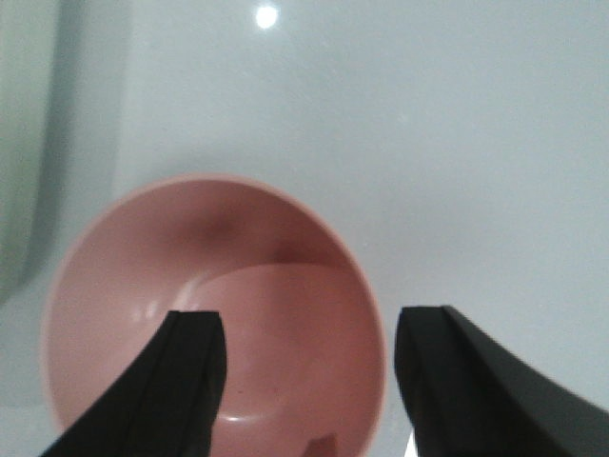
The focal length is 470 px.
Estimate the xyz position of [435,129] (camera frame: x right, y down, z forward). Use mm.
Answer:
(64, -42, 224)

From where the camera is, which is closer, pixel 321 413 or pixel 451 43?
pixel 321 413

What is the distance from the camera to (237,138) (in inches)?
9.18

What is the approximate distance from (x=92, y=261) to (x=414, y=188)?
14.7 cm

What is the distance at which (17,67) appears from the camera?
0.200m

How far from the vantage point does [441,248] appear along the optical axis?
0.724 feet

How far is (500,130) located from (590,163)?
4.2 cm

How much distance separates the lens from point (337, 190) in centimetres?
22.4

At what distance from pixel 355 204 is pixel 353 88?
5.7cm

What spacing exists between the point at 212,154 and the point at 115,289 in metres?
0.078

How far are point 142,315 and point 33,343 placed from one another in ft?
0.248

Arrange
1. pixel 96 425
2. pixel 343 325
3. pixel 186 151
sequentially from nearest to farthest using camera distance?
pixel 96 425 < pixel 343 325 < pixel 186 151

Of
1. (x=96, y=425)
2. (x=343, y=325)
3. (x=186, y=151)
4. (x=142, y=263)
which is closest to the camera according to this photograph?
(x=96, y=425)

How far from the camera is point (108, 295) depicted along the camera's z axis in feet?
0.674

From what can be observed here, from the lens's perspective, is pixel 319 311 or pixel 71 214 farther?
pixel 71 214

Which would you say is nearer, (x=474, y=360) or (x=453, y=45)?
(x=474, y=360)

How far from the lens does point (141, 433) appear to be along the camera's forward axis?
0.073 metres

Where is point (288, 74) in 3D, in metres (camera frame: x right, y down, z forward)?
(-0.006, -0.071, 0.233)

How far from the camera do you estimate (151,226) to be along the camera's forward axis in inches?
7.96

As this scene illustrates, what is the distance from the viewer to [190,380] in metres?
0.086

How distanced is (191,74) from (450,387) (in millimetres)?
206

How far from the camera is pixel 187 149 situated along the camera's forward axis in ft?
0.779

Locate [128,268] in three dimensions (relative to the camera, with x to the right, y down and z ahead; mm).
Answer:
(-78, 23, 212)
